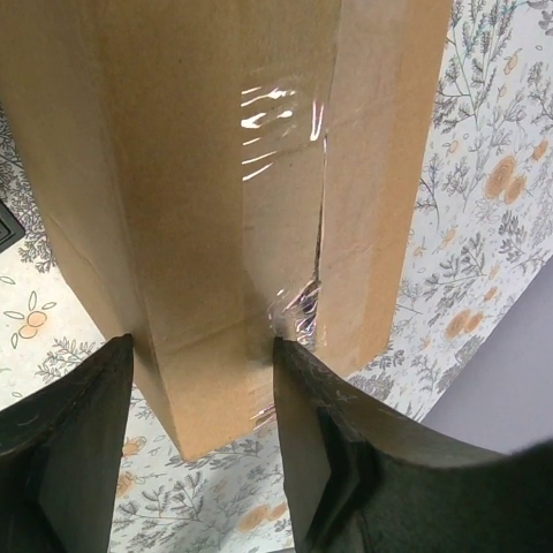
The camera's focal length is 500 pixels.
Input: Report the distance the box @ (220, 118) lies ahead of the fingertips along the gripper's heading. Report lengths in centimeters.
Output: 0.5 centimeters.
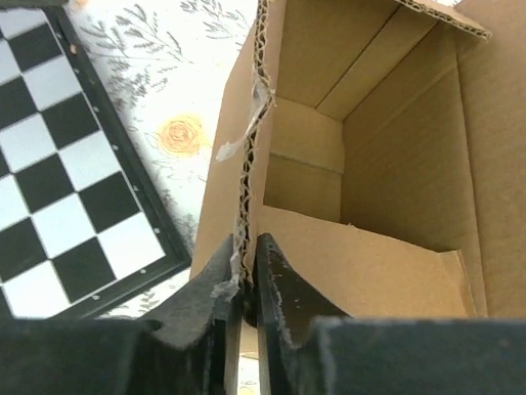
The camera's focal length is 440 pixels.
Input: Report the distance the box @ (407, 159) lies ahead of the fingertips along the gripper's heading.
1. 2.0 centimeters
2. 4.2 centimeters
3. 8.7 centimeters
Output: 3.
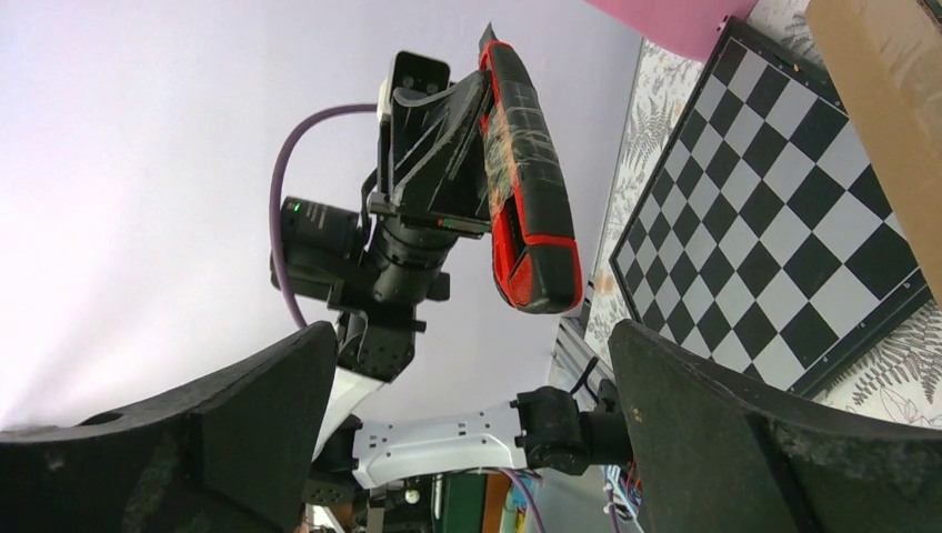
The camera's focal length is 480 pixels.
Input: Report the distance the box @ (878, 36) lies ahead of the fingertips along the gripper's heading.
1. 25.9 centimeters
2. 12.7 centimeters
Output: 2.
